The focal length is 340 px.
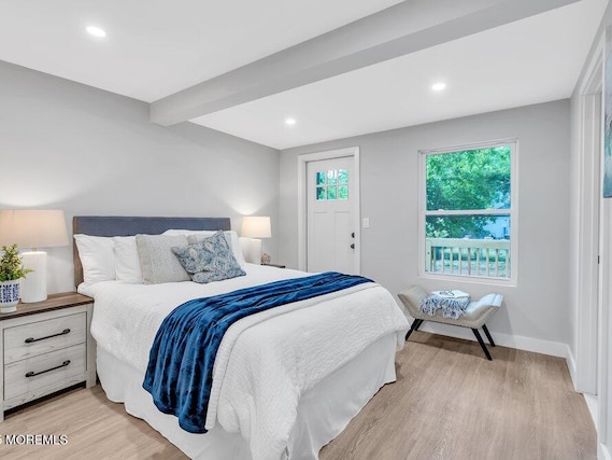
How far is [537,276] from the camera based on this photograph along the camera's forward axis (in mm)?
3271

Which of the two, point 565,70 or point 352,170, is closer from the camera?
point 565,70

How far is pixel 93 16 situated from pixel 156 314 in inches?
68.3

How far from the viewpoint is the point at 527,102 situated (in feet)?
10.5

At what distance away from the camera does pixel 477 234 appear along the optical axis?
12.1 ft

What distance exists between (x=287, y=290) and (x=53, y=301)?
68.4 inches

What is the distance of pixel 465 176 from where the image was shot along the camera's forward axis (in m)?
3.77

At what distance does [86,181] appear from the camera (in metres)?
2.96

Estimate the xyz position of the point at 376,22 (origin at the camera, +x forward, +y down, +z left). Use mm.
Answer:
(1868, -1127, -386)

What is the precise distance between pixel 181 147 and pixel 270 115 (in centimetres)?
103

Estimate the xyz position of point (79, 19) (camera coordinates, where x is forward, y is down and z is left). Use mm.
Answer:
(1980, -1209, 1308)

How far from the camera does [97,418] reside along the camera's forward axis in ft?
7.08

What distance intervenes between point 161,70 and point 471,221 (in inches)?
130

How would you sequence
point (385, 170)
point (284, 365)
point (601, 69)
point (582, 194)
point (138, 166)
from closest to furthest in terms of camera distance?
point (284, 365) → point (601, 69) → point (582, 194) → point (138, 166) → point (385, 170)

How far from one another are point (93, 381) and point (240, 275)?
4.37ft

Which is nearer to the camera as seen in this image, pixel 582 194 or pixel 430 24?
pixel 430 24

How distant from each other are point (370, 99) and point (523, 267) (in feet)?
7.16

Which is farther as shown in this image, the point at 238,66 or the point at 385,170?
the point at 385,170

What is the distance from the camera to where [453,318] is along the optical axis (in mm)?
3191

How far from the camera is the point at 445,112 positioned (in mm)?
3469

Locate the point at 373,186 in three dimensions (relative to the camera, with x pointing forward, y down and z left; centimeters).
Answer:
(422, -53, -83)

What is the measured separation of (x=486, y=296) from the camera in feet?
11.0

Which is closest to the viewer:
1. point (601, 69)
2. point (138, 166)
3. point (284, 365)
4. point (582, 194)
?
point (284, 365)
